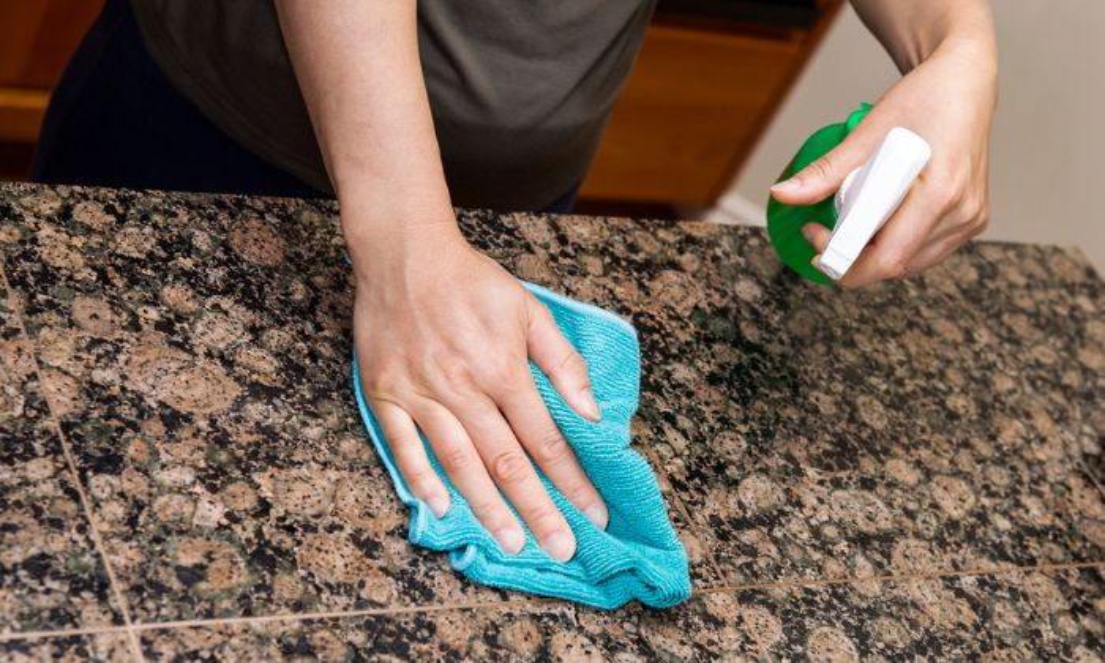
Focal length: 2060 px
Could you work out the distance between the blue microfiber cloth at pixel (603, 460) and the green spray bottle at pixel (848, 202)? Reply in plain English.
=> 21.9 cm
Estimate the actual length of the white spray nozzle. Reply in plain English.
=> It comes to about 9.4 cm.
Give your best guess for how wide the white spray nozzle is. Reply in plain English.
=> Around 3.3 cm across.
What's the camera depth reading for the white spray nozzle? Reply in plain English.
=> I'd say 117.4 cm.
